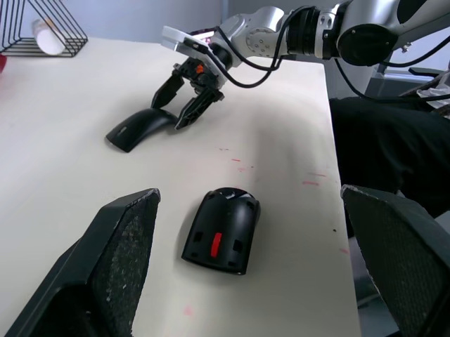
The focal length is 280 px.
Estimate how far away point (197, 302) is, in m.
0.22
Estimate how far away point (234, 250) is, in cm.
23.7
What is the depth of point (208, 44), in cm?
42.3
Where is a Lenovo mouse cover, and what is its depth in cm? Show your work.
Position in the image: (218, 245)
Opposite edges: (194, 220), (252, 235)
Size in the image = √((252 − 194)² + (235 − 220)²) = 60 px
Physical size ≈ 5.6 cm
Depth = focal length × physical size ÷ size in the image = 280 × 5.6 ÷ 60 = 26.1 cm
